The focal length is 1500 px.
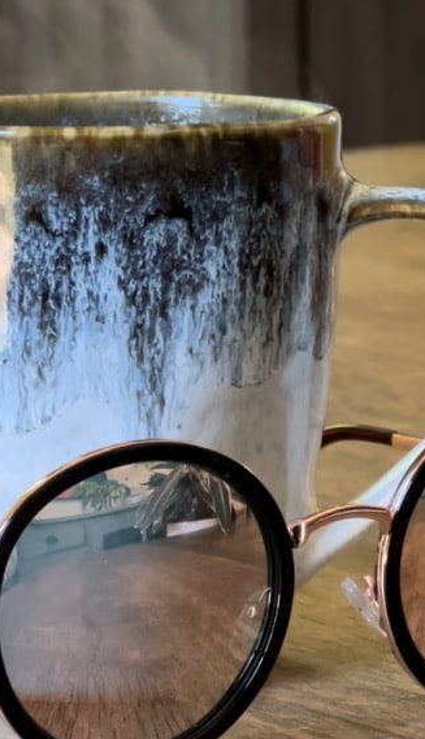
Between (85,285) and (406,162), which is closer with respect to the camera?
(85,285)

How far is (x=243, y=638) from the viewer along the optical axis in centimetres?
32

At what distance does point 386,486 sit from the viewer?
0.36 m

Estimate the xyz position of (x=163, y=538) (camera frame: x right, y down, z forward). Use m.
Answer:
(-0.01, 0.03, 0.31)

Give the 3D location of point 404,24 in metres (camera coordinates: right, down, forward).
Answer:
(0.28, -0.50, 2.14)

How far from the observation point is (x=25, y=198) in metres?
0.29

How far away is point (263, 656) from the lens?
1.04ft

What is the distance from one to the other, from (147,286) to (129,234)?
0.01 m

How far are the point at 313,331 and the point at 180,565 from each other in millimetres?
60

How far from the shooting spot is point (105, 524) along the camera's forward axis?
1.00 ft

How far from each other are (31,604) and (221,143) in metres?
0.10

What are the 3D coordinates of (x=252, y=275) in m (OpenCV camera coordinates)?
(0.01, -0.02, 0.31)

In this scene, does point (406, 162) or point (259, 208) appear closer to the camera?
point (259, 208)

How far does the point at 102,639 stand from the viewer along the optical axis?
304 millimetres

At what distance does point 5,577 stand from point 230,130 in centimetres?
10

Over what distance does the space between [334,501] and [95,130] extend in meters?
0.18

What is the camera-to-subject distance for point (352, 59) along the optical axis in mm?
2123

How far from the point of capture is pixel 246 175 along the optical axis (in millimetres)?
304

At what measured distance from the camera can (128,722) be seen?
303mm

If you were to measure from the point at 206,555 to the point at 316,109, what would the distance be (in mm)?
107
